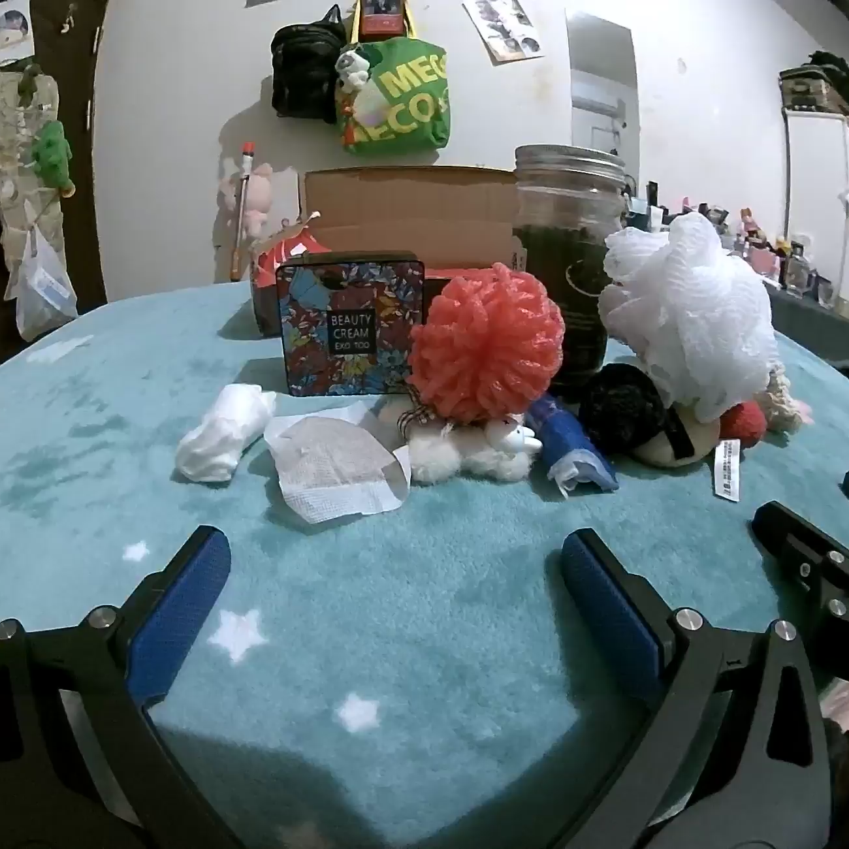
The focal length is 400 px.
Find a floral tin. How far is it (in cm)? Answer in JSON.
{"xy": [351, 327], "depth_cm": 18.5}
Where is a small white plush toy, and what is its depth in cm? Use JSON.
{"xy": [475, 451], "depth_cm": 13.9}
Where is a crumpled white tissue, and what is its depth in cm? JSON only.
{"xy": [224, 435], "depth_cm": 13.6}
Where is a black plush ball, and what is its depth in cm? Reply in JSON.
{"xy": [622, 402], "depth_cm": 12.9}
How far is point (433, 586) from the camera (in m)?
0.10
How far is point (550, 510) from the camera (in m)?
0.13
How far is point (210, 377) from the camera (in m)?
0.22
